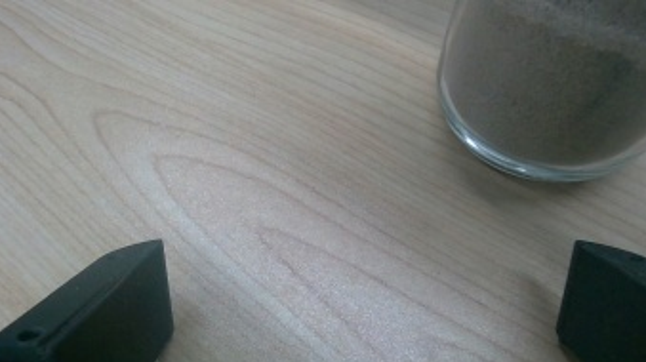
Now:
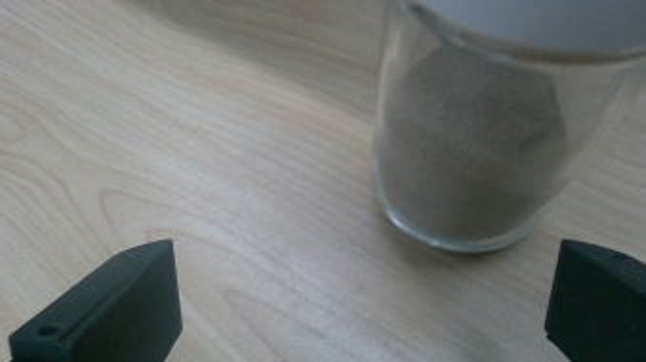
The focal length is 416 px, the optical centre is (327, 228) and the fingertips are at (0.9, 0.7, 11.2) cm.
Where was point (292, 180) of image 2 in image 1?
[332, 101]
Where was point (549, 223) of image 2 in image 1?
out of view
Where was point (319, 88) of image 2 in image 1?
[356, 0]
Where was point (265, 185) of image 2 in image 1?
[300, 107]
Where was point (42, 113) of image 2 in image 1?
[18, 21]
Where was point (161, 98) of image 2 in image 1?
[164, 7]
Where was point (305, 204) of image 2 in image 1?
[351, 129]
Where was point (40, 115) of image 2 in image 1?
[15, 23]
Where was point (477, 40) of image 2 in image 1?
out of view
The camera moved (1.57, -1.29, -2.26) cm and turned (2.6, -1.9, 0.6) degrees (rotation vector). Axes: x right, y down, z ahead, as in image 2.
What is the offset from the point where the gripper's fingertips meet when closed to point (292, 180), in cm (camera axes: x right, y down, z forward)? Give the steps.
Match in image 1: (332, 101)
Lens distortion: small
With the camera's turn undone = (332, 101) rotated by (-2.6, 1.9, -0.6) degrees = (344, 121)
Parallax in y = 121 - 180 = -59 px
Pixels from centre = 121 - 228 = -107 px
Depth = (focal length · move down - pixels from centre · move ahead) / parallax = (416 · (-1.29) - (-107) · (-2.26)) / (-59) = (-536.64 - 241.82) / (-59) = -778.46 / (-59) = 13.2 cm
Right of the camera = (x - centre x) · depth / focal length = (292 - 327) · 13.2 / 416 = -1.1 cm
Down from the camera = (y - centre y) · depth / focal length = (180 - 228) · 13.2 / 416 = -1.5 cm
From the fingertips = (right, down, depth) - fingertips = (-1.1, -1.5, 13.2) - (0.9, 0.7, 11.2) = (-2.0, -2.2, 2.0) cm
Would closing now pinch that exact spot? no
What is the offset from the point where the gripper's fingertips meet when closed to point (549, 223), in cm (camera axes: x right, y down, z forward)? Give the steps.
Match in image 1: out of view, so can't triangulate
Depth ≈ 12.1 cm
Right of the camera = (x - centre x) · depth / focal length = (549 - 327) · 12.1 / 416 = 6.5 cm
Down from the camera = (y - centre y) · depth / focal length = (223 - 228) · 12.1 / 416 = -0.1 cm
From the fingertips = (right, down, depth) - fingertips = (6.5, -0.1, 12.1) - (0.9, 0.7, 11.2) = (5.6, -0.8, 0.9) cm
Would closing now pinch that exact spot? no
